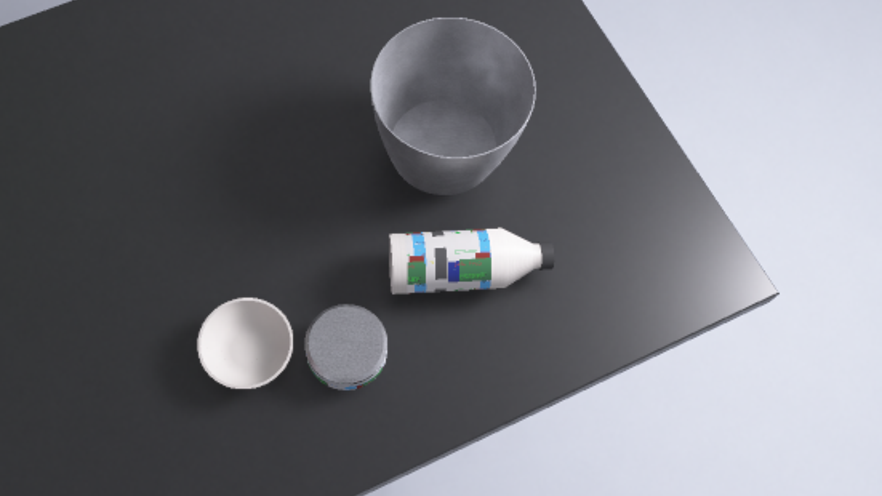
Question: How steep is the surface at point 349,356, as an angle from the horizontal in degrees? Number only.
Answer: 0

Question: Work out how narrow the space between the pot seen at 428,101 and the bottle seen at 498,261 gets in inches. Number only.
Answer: 2.0

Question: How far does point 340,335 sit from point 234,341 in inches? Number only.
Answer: 4.6

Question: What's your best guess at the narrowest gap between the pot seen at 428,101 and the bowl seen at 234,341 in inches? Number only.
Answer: 7.9

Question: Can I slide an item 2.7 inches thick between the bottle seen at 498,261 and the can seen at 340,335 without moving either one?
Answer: No.

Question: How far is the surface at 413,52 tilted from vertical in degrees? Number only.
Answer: 9

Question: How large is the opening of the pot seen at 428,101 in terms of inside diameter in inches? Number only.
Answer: 6.6

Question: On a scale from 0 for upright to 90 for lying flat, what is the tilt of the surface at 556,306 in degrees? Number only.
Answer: 90

